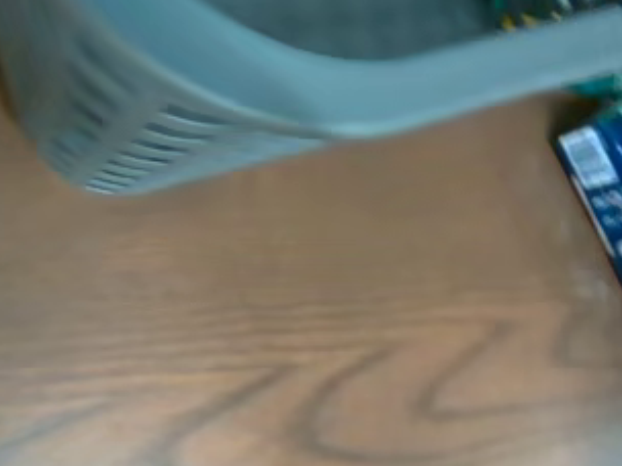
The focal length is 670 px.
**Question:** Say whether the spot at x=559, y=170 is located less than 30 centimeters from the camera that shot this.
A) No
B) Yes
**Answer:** A)

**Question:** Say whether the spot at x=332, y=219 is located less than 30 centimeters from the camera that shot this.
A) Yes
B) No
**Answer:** B)

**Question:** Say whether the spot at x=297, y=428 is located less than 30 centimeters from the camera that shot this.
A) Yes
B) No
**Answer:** B)

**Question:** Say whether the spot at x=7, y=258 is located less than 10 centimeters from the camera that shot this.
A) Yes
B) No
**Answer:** B)

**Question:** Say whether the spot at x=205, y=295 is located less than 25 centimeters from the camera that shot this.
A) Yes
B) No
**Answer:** B)

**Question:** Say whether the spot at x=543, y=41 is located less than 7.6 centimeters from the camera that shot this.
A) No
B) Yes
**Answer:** A)

